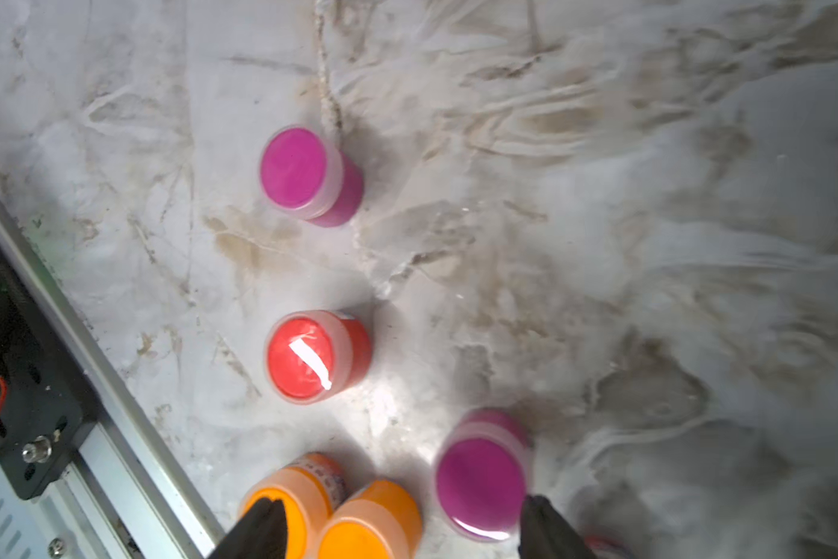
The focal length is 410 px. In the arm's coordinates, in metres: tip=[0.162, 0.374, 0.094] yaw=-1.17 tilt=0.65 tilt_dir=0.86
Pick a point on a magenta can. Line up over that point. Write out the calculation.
Magenta can: at (481, 491)
Going straight down, the gripper lands at: (444, 464)
Gap right in the picture ≈ 0.013 m
Gap up in the picture ≈ -0.006 m
Picture right, in the arm's axes = (cos(yaw), sin(yaw)) = (cos(-1.17), sin(-1.17)) = (0.390, -0.921)
Picture up, in the arm's axes = (-sin(yaw), cos(yaw)) = (0.921, 0.390)
Move = gap right · picture right + gap up · picture up = 0.013 · (0.390, -0.921) + (-0.006) · (0.921, 0.390) = (0.000, -0.014) m
Goal = tip + move = (0.162, 0.374) + (0.000, -0.014) = (0.162, 0.360) m
Length of the move = √(0.000² + (-0.014)²) = 0.014 m
Lined up to begin with (within 0.02 m)? 0.014 < 0.02, so yes
